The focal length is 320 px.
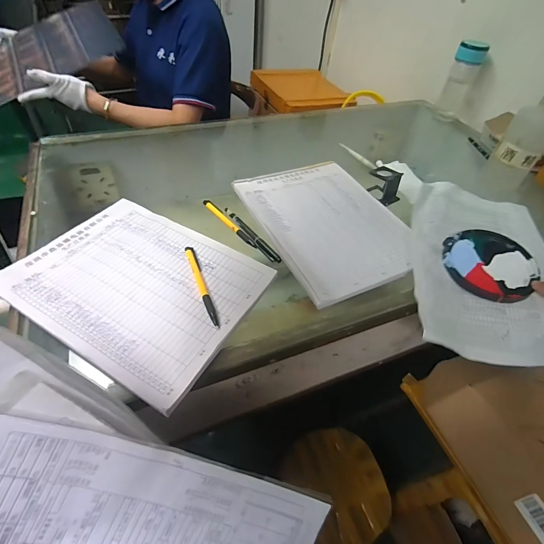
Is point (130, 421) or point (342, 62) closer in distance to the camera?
point (130, 421)

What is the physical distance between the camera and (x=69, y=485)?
244 millimetres

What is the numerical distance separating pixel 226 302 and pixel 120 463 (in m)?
0.196

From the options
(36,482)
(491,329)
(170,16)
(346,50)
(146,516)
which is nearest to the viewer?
(36,482)

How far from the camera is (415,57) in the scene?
93.7 cm

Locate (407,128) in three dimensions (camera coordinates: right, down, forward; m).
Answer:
(0.406, -0.428, 0.967)

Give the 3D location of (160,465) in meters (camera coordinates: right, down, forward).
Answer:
(-0.090, 0.157, 0.262)

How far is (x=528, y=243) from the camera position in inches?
19.13

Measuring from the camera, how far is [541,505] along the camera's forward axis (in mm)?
398

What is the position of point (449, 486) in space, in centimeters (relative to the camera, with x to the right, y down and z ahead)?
(30.5, 36.8, 55.4)

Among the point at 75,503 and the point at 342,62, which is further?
the point at 342,62

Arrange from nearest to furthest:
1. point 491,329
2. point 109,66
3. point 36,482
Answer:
point 36,482, point 491,329, point 109,66

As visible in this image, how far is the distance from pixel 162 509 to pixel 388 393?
0.788 m

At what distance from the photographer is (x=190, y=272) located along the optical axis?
0.427 metres

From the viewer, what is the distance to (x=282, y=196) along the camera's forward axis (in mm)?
556

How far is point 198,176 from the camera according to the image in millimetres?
821

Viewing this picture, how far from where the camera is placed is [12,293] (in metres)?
0.381

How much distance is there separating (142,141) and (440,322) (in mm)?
700

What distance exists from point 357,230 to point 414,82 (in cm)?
71.8

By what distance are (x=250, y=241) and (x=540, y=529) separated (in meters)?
0.513

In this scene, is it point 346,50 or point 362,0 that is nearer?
point 362,0

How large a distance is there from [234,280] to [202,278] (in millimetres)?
41

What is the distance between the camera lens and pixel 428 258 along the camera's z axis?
46.5cm
